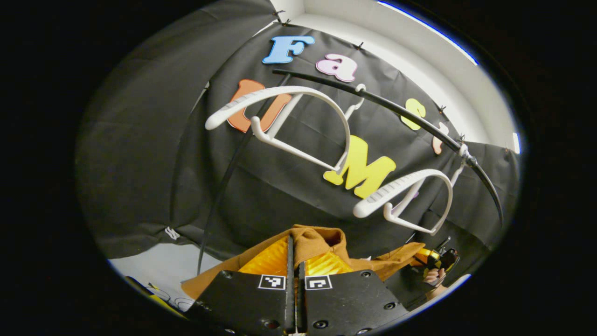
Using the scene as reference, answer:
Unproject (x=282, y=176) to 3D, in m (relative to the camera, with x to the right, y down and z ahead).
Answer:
(-0.072, 0.026, 0.692)

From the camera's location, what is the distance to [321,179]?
2.291 ft

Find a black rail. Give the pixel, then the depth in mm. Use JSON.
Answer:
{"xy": [401, 111], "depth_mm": 187}

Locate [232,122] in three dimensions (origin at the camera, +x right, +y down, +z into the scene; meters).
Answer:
(-0.297, -0.250, 0.594)

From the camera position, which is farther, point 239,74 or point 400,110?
point 239,74

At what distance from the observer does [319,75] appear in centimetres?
60.5

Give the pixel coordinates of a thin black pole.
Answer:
[224, 186]

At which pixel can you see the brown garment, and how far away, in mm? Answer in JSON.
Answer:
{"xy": [317, 243], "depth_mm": 114}

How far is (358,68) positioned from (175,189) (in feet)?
4.373

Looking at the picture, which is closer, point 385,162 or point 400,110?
point 400,110

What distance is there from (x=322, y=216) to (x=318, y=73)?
33.62 inches

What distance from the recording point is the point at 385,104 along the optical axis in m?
0.200

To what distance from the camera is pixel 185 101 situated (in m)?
0.496

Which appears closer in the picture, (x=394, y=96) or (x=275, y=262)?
(x=275, y=262)

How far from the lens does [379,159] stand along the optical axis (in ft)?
2.177

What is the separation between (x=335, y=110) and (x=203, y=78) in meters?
0.695

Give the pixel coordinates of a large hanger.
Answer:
[285, 116]

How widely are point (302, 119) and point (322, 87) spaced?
22.2cm

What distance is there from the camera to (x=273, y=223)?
78.2 centimetres

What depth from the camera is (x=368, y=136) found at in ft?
2.152

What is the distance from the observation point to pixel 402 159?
67.8cm
